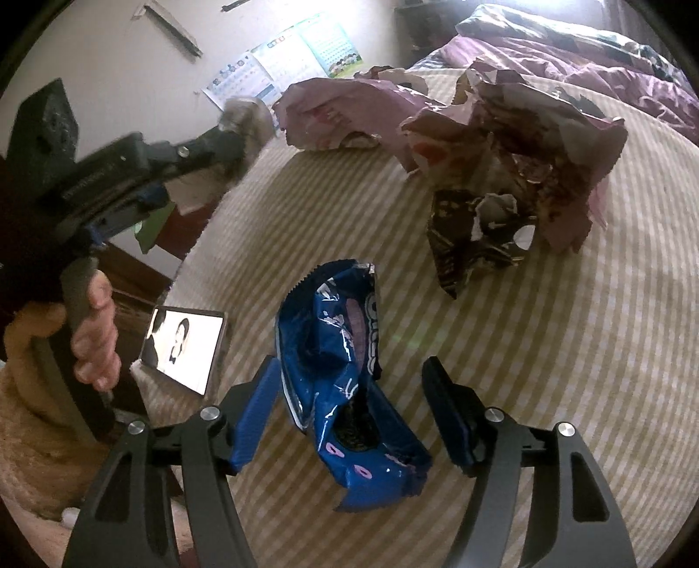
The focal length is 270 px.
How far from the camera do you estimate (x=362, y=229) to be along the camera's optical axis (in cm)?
17.6

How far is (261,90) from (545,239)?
1.784 meters

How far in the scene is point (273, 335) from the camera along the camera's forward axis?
17.1cm

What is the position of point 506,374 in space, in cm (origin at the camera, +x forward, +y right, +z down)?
(10.4, 7.1, 3.6)

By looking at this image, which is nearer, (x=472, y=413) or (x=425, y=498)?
(x=472, y=413)

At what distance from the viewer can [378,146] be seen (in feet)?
0.691

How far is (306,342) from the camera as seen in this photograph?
0.117 meters

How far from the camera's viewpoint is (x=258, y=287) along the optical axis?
196 mm

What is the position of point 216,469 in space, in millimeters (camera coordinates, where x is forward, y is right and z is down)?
(53, -35, 46)

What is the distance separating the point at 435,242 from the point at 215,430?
0.369 ft

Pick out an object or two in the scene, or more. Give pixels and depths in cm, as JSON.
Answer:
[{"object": "phone", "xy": [183, 345], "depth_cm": 20.7}, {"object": "blue Oreo wrapper", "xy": [345, 362], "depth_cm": 11.0}, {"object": "dark brown chocolate wrapper", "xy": [476, 235], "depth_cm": 10.1}]

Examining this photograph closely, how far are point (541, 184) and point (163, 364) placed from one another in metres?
0.325

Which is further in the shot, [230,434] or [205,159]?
[205,159]

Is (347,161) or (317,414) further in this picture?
(347,161)

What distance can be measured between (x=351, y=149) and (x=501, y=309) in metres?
0.194

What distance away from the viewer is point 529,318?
10.9 cm

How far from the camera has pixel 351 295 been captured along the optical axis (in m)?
0.121

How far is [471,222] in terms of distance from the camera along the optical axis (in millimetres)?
103
